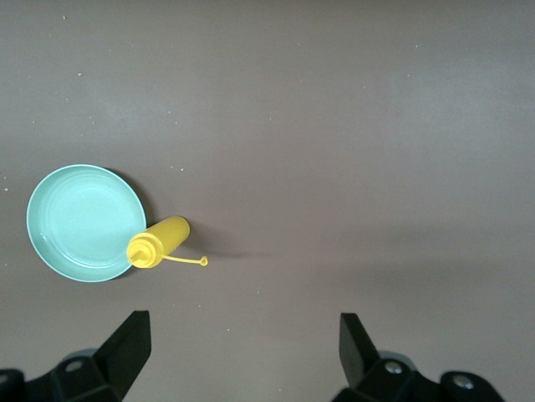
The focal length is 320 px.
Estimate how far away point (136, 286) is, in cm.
56.9
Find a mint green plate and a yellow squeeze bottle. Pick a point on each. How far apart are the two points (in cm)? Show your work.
Mint green plate: pixel (84, 215), depth ~ 54.5 cm
Yellow squeeze bottle: pixel (151, 246), depth ~ 40.3 cm
Difference across the image ~ 16.9 cm
Depth difference = 54.5 - 40.3 = 14.2 cm
Distance = sqrt(difference across the image**2 + depth difference**2) = sqrt(16.9**2 + 14.2**2) = 22.1 cm
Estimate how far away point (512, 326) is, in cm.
56.9
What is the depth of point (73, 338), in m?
0.583
